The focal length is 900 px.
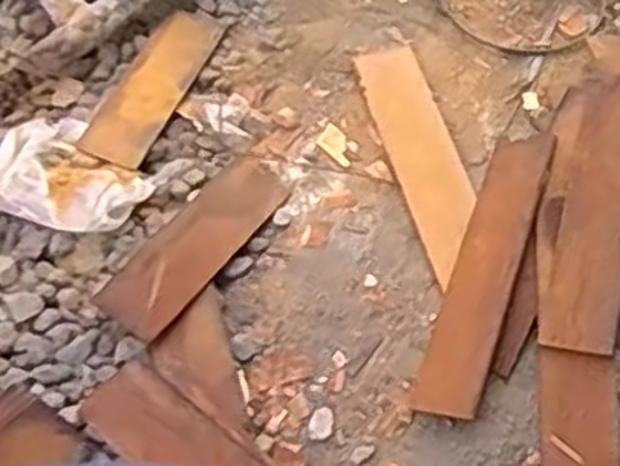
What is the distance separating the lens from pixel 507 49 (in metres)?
1.161

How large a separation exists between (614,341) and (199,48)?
640 mm

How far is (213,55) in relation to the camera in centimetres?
118.4

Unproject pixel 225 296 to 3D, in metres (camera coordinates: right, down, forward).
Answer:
(-0.089, 0.069, 1.031)

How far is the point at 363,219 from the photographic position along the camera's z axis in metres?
1.061

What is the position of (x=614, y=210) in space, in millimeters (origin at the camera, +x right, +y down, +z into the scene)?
(330, -23, 945)

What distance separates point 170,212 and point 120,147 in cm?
9.9

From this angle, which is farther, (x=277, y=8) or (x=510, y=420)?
(x=277, y=8)

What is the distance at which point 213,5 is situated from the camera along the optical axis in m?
1.230

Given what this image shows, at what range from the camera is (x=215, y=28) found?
1.209 metres

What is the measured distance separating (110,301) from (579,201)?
51.4cm

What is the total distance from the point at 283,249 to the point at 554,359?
33.5 cm

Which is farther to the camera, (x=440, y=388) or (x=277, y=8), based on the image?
(x=277, y=8)

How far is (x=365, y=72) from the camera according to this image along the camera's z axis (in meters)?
1.166

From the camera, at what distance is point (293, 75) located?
117.3cm

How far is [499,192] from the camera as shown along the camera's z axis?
101.7 centimetres

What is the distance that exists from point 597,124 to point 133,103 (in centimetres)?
56.1

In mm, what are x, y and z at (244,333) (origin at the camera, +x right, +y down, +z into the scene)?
(-67, 107, 1011)

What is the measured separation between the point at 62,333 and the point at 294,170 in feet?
1.017

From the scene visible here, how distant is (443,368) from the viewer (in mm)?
940
